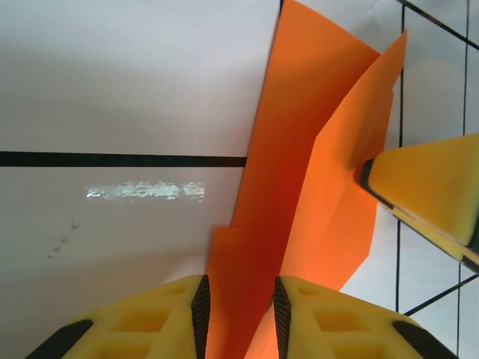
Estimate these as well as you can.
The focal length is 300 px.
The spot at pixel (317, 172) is 1.8 centimetres above the table.
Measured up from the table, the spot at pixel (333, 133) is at 2.0 centimetres.
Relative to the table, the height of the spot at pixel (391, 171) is 3.6 centimetres.
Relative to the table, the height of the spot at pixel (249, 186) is 0.0 centimetres.
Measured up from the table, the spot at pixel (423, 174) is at 4.9 centimetres.
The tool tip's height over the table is 2.0 centimetres.
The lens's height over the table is 9.6 centimetres.
